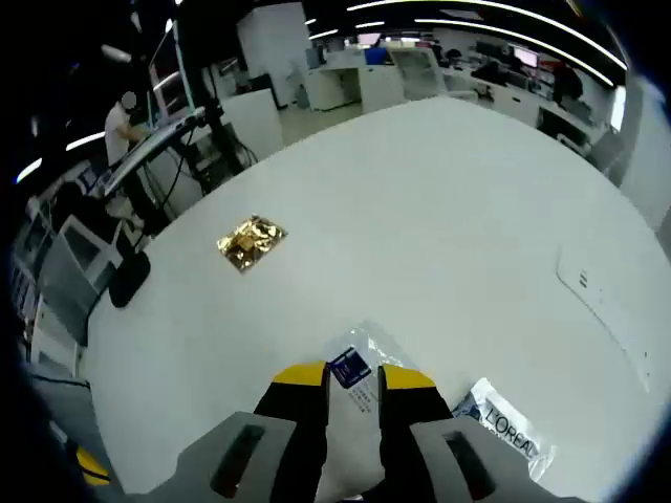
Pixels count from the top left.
What distance is the small silver sachet at x=356, y=379 from the camera at? Answer: 132 millimeters
Which is closer to where the photo was taken from, the surface at x=471, y=159 or the surface at x=276, y=321? Answer: The surface at x=276, y=321
Please tell me the depth of the surface at x=281, y=104 as seen from the camera. Answer: 3023 millimeters
